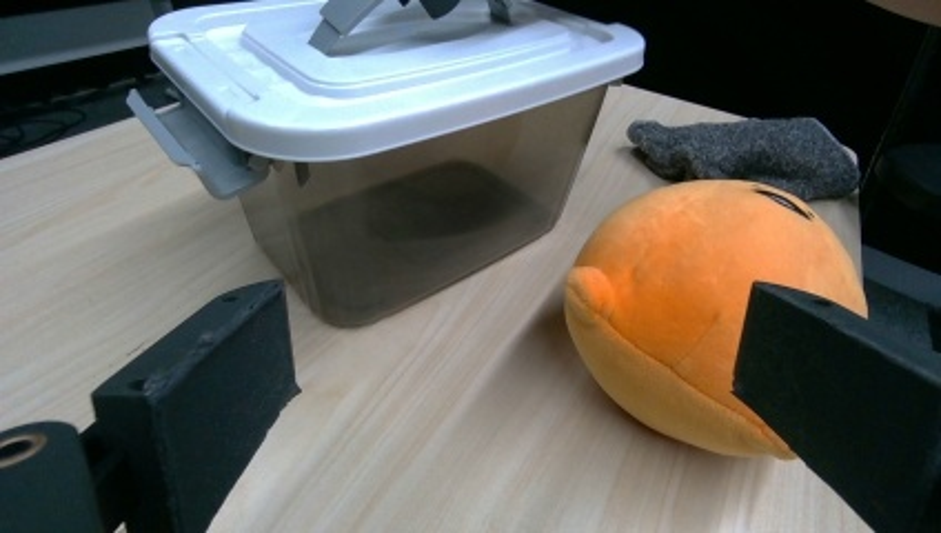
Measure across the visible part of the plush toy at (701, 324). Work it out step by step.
Physical span ≈ 12.1 cm
Edge pixels: (651, 424), (771, 187)
Span in the image = √((771 - 651)² + (424 - 187)²) = 266 px
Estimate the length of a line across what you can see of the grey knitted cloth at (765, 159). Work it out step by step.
Physical span ≈ 18.9 cm
Edge pixels: (644, 159), (853, 159)
Span in the image = 853 - 644 = 209 px
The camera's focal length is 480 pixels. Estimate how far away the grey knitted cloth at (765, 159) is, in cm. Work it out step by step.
Distance = focal length × physical span / span in the image = 480 × 18.9 / 209 = 43.4 cm
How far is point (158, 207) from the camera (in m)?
0.34
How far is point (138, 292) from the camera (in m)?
0.28
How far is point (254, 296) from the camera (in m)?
0.08
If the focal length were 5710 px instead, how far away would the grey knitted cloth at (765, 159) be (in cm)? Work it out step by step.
Distance = focal length × physical span / span in the image = 5710 × 18.9 / 209 = 516.4 cm
